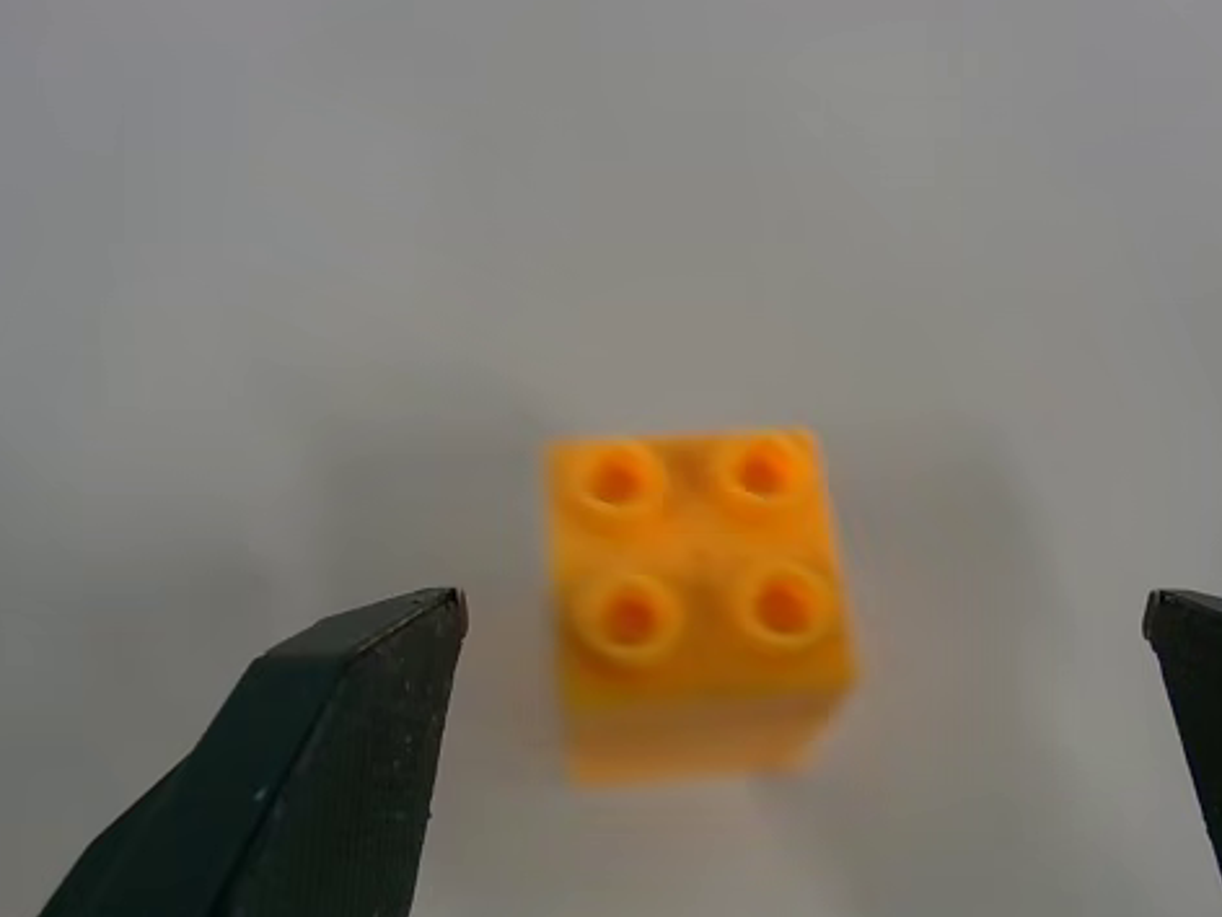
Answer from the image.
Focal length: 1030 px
[request] Across, is the orange cube @ (702, 612) bigger than 5.7 centimeters?
[reply] no
[request] Distance of the orange cube @ (702, 612) from the lens (cm)? Number only.
[reply] 11.0
